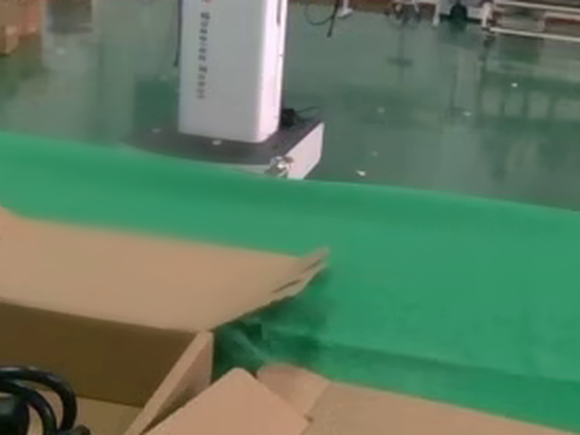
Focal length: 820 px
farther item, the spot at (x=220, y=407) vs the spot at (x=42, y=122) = the spot at (x=42, y=122)
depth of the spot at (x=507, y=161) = 3.51 m
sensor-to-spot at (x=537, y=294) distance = 0.63 m
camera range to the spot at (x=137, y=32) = 5.54 m
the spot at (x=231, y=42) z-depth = 2.58 m
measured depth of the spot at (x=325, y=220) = 0.75 m
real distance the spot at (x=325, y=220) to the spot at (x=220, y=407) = 0.36 m
